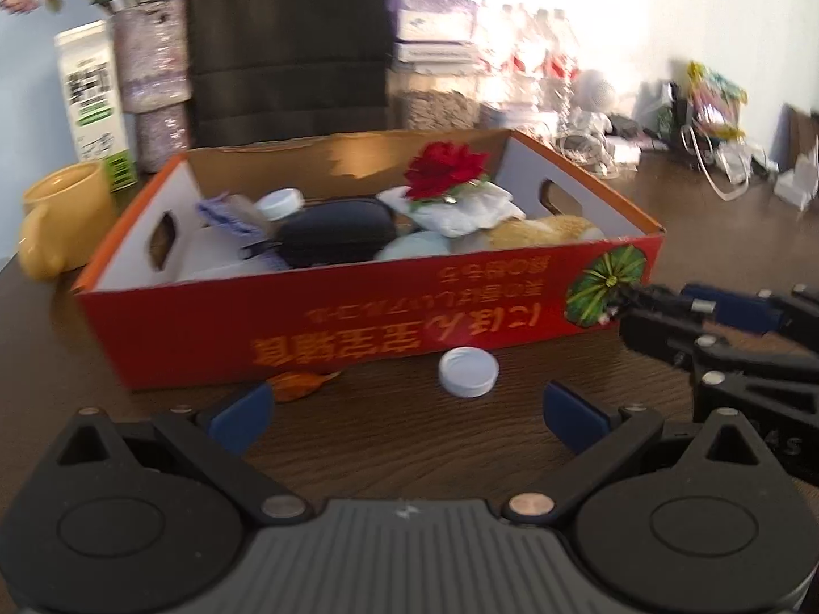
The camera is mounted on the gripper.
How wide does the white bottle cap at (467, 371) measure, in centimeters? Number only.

3.2

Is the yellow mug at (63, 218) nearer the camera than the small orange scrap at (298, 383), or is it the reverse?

small orange scrap

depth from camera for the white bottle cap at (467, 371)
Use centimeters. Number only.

21.6

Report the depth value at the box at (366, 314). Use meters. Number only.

0.201

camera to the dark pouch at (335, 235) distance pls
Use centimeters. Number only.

23.1

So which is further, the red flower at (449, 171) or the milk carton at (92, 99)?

milk carton

